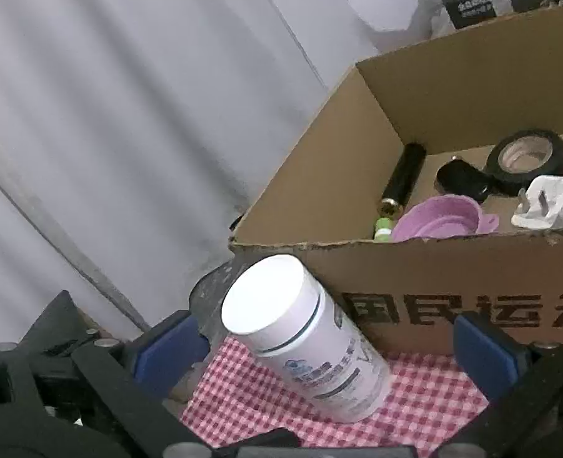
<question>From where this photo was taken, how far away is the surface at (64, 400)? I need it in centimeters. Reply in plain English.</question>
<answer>In camera coordinates, the surface at (64, 400) has a depth of 8 centimeters.</answer>
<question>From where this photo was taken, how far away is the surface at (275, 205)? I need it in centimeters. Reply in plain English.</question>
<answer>In camera coordinates, the surface at (275, 205) has a depth of 33 centimeters.</answer>
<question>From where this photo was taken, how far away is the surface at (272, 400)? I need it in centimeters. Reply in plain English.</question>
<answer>In camera coordinates, the surface at (272, 400) has a depth of 34 centimeters.</answer>
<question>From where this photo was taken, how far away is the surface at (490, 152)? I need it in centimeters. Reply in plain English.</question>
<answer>In camera coordinates, the surface at (490, 152) has a depth of 39 centimeters.</answer>
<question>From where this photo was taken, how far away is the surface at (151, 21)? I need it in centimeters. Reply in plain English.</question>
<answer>In camera coordinates, the surface at (151, 21) has a depth of 123 centimeters.</answer>
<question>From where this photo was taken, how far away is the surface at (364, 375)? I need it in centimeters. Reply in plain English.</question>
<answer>In camera coordinates, the surface at (364, 375) has a depth of 27 centimeters.</answer>
